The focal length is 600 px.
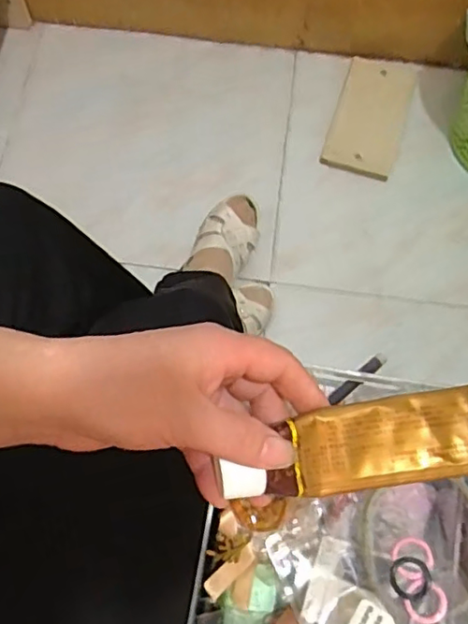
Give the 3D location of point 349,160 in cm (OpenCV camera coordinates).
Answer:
(20.7, -27.2, 107.8)

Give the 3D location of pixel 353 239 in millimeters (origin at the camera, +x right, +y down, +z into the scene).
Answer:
(201, -123, 1013)

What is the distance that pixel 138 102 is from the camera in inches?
43.61

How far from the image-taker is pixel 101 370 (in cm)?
25.3

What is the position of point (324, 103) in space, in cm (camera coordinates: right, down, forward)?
(17.2, -39.7, 114.4)

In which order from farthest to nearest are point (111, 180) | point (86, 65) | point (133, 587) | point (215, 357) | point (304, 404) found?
point (86, 65), point (111, 180), point (133, 587), point (304, 404), point (215, 357)

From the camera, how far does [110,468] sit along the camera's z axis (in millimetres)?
372

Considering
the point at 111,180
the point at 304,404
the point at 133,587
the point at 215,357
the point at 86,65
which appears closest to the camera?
the point at 215,357

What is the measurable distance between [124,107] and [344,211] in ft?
1.473

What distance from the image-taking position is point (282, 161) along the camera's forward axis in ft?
3.544

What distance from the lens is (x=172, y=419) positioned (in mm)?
256

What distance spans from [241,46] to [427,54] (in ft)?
1.168

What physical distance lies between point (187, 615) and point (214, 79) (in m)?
1.025

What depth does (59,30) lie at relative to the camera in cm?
115.7

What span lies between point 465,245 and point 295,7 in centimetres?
53.4

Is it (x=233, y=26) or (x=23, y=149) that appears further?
(x=233, y=26)

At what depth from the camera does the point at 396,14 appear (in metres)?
1.087

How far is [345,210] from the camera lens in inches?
40.72

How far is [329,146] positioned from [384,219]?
0.581 feet

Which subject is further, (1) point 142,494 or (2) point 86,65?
(2) point 86,65

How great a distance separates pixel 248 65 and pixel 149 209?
39.5 cm

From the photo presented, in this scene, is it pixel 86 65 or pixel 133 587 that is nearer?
pixel 133 587

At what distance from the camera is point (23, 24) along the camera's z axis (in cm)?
114.4
